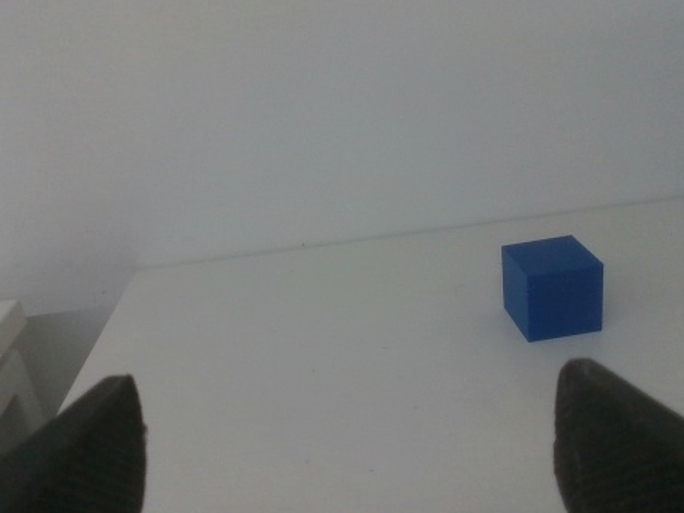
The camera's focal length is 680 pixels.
1. What's the actual width across the blue cube?
63 millimetres, roughly.
2. Checking: how far is the blue cube from my camera right now?
Maybe 428 millimetres.
